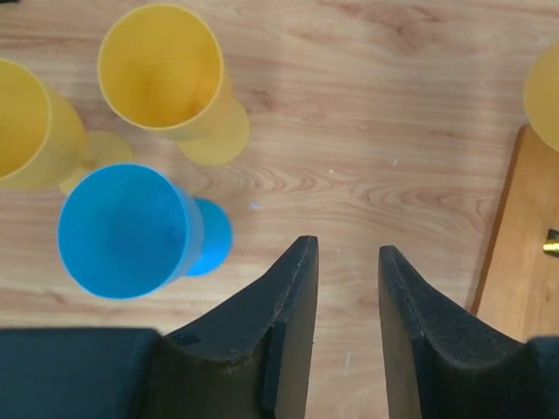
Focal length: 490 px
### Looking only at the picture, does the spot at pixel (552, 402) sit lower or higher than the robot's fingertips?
lower

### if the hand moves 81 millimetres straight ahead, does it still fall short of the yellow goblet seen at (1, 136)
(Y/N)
Y

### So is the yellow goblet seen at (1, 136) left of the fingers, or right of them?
left

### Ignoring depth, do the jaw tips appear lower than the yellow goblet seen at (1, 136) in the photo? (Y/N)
Y

